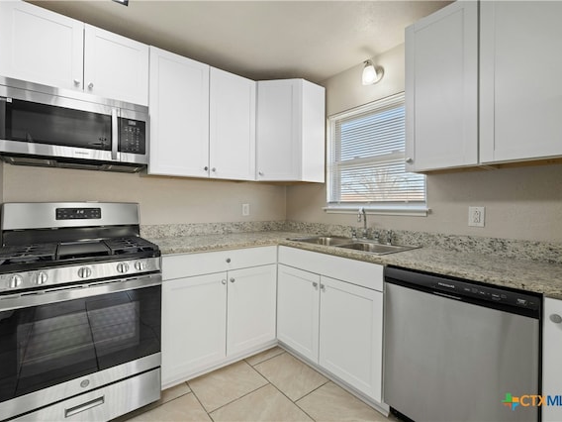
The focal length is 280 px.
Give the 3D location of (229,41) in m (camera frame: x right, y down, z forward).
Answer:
(-0.39, -1.28, 2.08)

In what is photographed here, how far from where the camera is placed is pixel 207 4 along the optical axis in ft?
5.53

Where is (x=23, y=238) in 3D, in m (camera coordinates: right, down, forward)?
(-1.60, 0.17, 1.66)

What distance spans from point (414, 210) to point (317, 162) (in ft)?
3.12

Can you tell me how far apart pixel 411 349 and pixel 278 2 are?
2104 millimetres

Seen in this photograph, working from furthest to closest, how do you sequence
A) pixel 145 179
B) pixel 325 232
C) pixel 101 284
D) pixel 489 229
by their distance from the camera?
pixel 325 232 > pixel 145 179 > pixel 489 229 > pixel 101 284

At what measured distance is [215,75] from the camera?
7.34 ft

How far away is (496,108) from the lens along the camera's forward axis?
143cm

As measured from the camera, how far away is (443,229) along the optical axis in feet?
6.33

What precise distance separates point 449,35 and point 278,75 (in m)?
1.50

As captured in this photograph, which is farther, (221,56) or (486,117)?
(221,56)

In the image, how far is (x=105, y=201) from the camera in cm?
201

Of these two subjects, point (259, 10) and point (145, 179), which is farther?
point (145, 179)

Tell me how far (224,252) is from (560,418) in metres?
1.76

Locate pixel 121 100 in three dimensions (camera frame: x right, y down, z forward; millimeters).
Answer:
(-1056, -727, 1790)

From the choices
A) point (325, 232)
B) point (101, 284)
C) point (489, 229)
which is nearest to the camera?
point (101, 284)

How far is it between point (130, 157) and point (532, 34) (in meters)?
2.23

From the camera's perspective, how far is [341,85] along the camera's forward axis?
2611mm

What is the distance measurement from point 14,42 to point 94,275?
1.34m

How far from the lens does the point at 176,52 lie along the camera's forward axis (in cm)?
223

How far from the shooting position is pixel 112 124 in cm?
170

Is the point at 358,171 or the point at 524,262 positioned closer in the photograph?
the point at 524,262

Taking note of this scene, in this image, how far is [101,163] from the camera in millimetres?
1769
